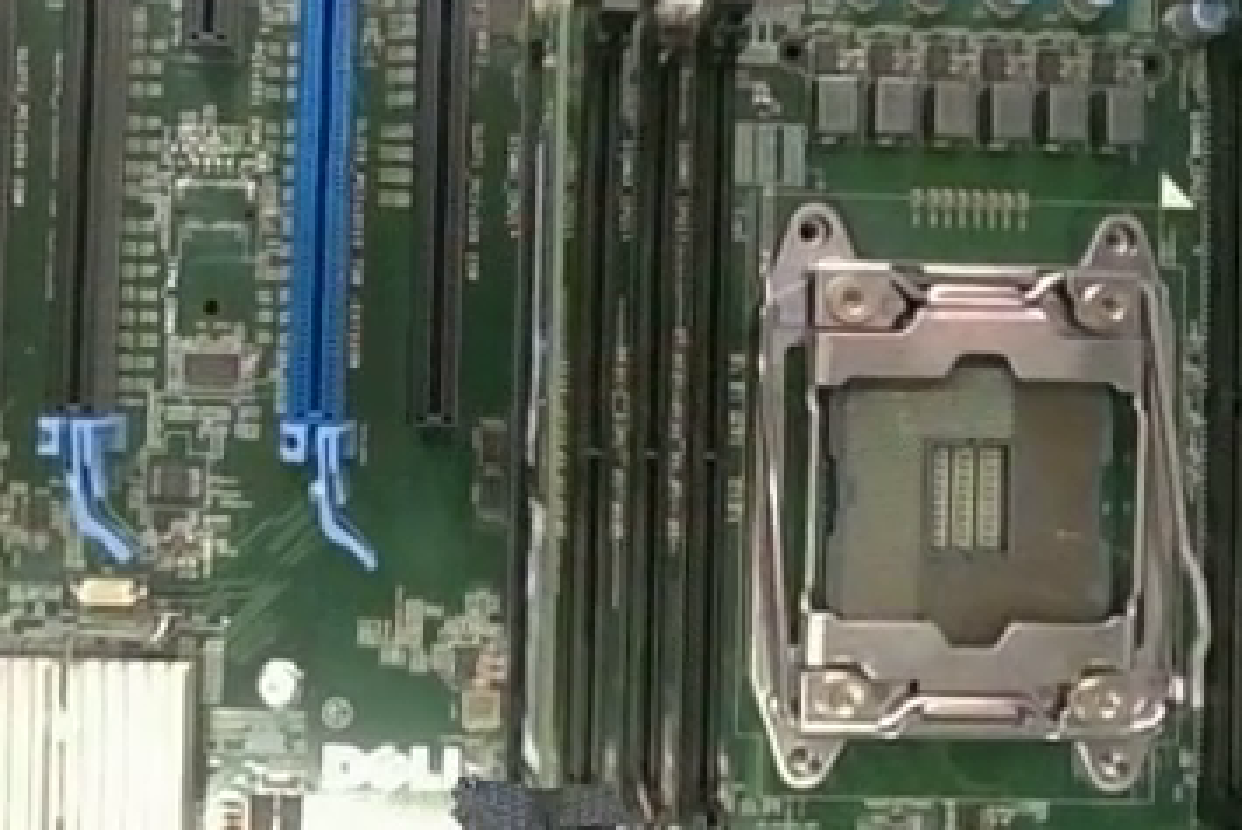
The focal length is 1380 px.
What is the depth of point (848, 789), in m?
0.249
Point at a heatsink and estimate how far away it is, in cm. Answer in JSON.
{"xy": [50, 761], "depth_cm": 23.6}
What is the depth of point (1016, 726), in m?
0.245
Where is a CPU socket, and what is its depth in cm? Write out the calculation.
Position in the image: (960, 527)
Endpoints: (965, 735), (970, 266)
Size in pixels = sqrt((970 - 965)^2 + (735 - 266)^2) = 469 px
Real size: about 8.4 cm
Distance from the camera = focal length * real size / size in pixels = 1380 * 8.4 / 469 = 24.7 cm
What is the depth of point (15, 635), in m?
0.246
